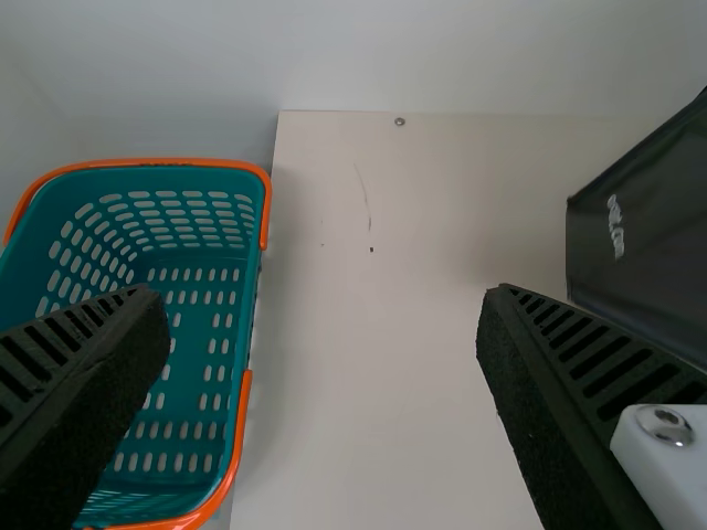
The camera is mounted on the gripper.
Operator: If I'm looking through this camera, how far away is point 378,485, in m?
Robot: 0.390 metres from the camera.
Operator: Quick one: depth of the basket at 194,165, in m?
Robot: Looks like 0.516 metres.
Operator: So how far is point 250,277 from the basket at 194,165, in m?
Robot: Best guess: 0.179 metres.
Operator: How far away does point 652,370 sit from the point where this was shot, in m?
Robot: Approximately 0.076 metres.
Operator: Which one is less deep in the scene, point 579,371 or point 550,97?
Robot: Pretty sure it's point 579,371.
